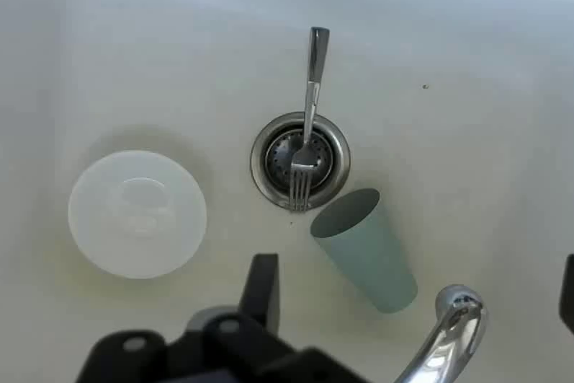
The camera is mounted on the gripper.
Check whether the width of the white bowl is under 31 centimeters. Write 1 for yes and 0 for no. 1
how far away is the fork located at column 312, row 103 from the blue-green cup located at column 367, row 254 about 17.4 centimeters
